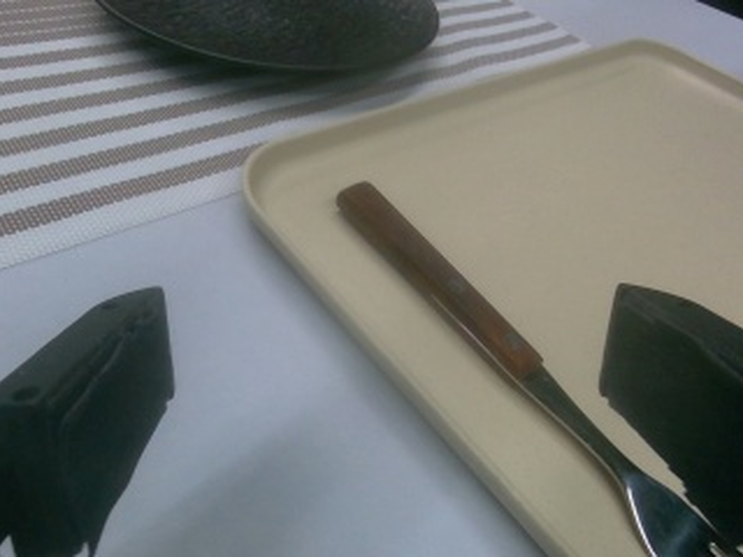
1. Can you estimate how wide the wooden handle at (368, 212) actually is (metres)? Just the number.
0.015
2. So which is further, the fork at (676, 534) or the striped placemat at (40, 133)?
striped placemat
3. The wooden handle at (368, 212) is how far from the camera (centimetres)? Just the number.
20.0
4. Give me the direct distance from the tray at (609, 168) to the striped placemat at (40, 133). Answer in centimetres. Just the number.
28.2
